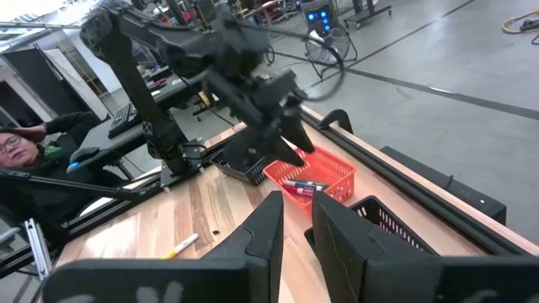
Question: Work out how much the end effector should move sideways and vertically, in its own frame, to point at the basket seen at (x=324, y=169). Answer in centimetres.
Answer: 9.5 cm to the right, 16.2 cm down

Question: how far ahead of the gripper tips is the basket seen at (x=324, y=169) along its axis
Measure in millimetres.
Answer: 392 mm

